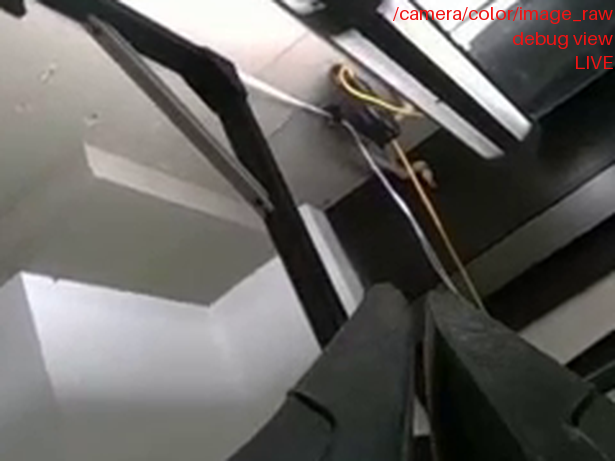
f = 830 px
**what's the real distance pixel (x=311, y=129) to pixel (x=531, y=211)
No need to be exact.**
About 1.0 meters.

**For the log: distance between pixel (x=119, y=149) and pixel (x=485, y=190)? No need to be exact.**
About 1.5 meters.

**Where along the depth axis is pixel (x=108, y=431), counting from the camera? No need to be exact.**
About 3.3 meters.

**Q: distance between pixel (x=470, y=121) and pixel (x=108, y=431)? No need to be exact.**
About 1.9 meters.

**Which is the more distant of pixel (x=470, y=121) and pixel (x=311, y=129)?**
Pixel (x=311, y=129).

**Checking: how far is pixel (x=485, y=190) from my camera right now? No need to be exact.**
About 3.6 meters.

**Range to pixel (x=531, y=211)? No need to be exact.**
About 3.5 meters.

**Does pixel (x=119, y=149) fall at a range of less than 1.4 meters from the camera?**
No.

